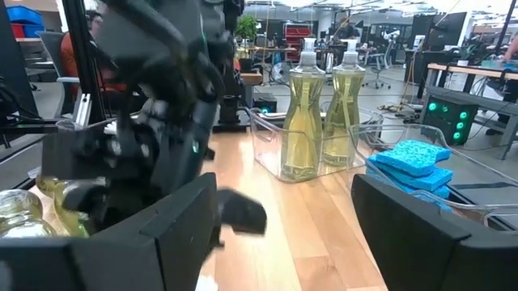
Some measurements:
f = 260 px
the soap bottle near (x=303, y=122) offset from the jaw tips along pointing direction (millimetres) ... 370
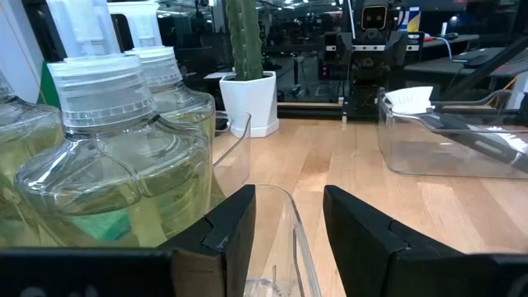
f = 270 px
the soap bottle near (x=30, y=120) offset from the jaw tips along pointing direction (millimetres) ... 51
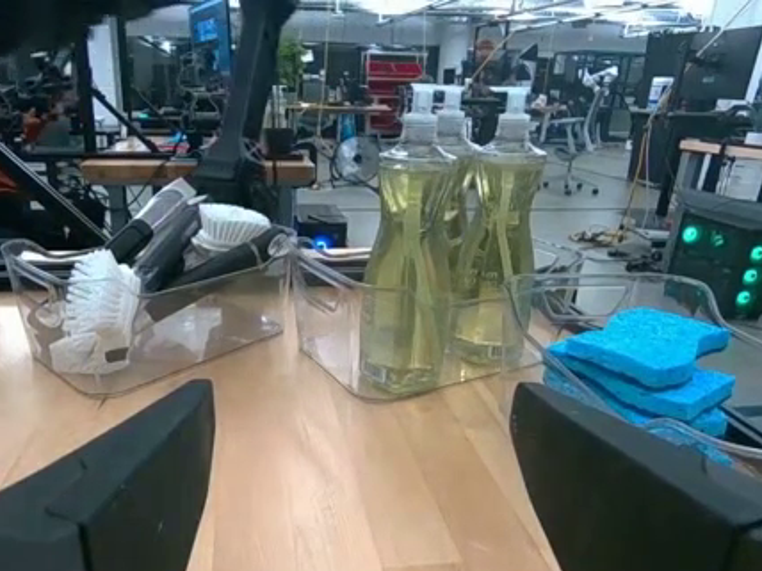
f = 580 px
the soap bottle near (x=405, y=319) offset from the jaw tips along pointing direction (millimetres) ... 362
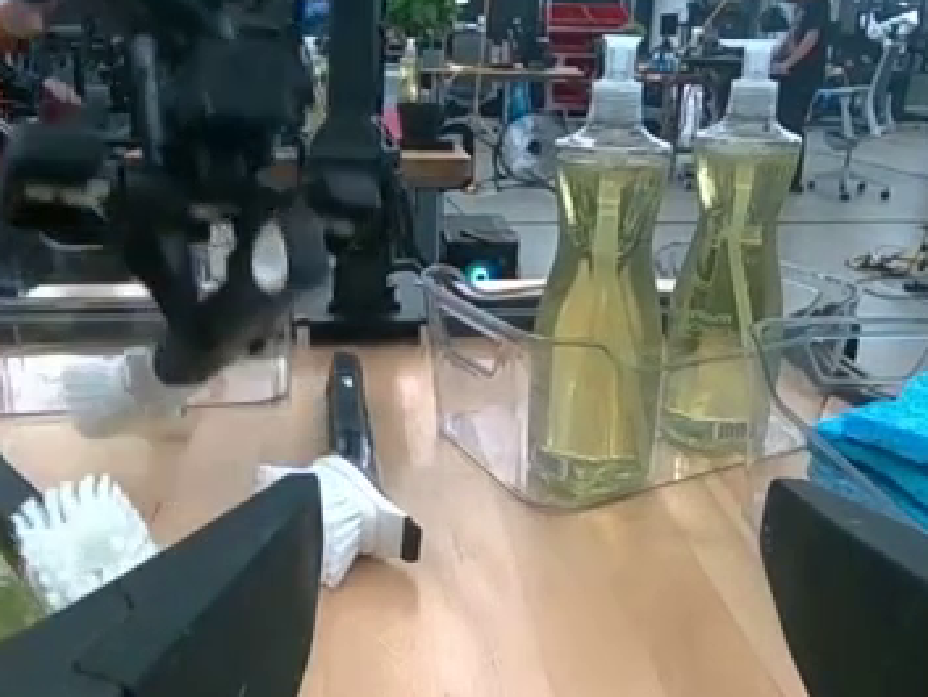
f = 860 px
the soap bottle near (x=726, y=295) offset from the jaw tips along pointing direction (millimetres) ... 415
